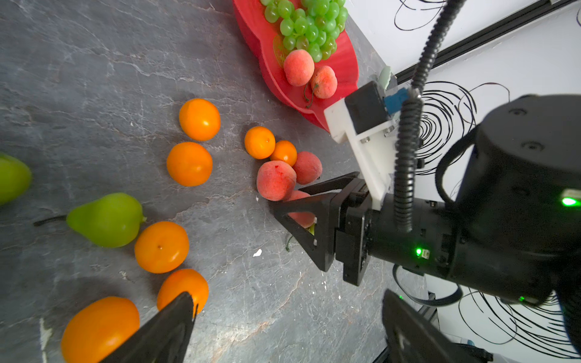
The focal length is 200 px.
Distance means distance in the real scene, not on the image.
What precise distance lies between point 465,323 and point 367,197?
731 millimetres

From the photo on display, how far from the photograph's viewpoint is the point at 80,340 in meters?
0.102

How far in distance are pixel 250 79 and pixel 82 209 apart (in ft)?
0.645

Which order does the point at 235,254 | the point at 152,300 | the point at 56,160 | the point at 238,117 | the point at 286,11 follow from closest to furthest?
the point at 56,160 → the point at 152,300 → the point at 235,254 → the point at 238,117 → the point at 286,11

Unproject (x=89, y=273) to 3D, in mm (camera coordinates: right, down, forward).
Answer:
(-123, 52, 126)

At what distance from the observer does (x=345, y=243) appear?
6.29 inches

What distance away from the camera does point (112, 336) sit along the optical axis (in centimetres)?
10.8

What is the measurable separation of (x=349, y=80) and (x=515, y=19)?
63.7 centimetres

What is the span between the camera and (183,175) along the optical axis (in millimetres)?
152

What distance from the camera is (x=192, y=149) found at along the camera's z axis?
156 mm

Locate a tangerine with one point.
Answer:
(183,288)

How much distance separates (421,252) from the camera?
152 mm

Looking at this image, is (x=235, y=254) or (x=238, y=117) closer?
(x=235, y=254)

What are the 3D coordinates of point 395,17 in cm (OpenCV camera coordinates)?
(30.5, -43.9, 57.3)

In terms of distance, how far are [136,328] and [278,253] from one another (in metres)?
0.138

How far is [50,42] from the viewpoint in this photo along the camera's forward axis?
0.130 meters

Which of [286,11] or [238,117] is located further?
[286,11]

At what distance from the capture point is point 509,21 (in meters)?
0.579

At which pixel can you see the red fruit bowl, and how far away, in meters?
(251, 34), 0.195 meters
